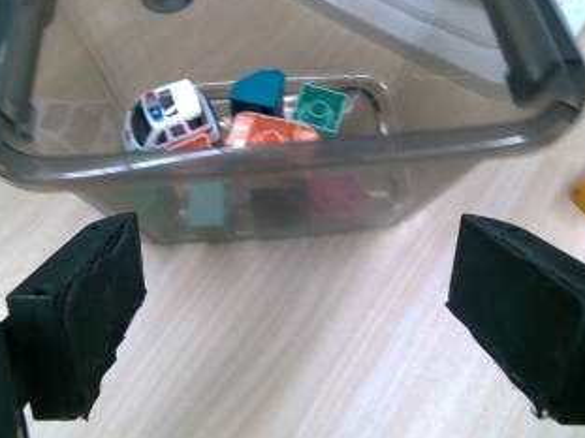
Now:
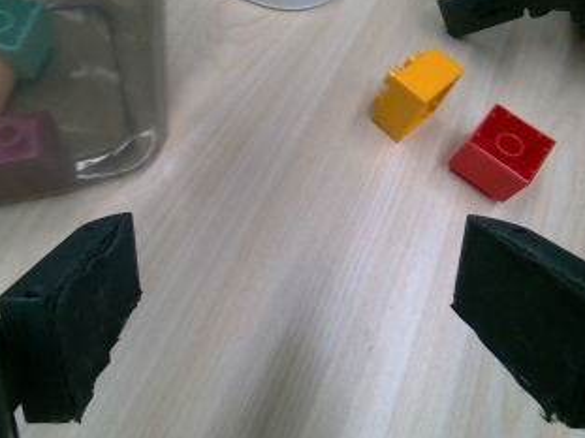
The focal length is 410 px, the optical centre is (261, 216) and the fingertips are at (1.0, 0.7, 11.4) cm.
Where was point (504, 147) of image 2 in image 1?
out of view
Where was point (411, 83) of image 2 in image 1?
out of view
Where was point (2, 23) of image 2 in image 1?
[322, 110]
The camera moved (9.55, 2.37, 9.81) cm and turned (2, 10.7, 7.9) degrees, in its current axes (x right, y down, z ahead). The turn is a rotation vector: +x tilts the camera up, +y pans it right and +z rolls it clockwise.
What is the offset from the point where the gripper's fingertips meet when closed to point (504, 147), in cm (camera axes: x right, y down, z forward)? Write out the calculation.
Match in image 1: out of view, so can't triangulate
Depth ≈ 19.4 cm
Right of the camera = (x - centre x) * depth / focal length = (504 - 261) * 19.4 / 410 = 11.5 cm
Down from the camera = (y - centre y) * depth / focal length = (147 - 216) * 19.4 / 410 = -3.3 cm
From the fingertips = (right, down, depth) - fingertips = (11.5, -3.3, 19.4) - (1.0, 0.7, 11.4) = (10.5, -4.0, 8.0) cm
Between the fingers? no
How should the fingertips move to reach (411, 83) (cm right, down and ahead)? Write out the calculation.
Match in image 1: out of view, so can't triangulate
Depth ≈ 18.4 cm
Right of the camera = (x - centre x) * depth / focal length = (411 - 261) * 18.4 / 410 = 6.7 cm
Down from the camera = (y - centre y) * depth / focal length = (83 - 216) * 18.4 / 410 = -6.0 cm
From the fingertips = (right, down, depth) - fingertips = (6.7, -6.0, 18.4) - (1.0, 0.7, 11.4) = (5.7, -6.7, 7.0) cm
Between the fingers? no
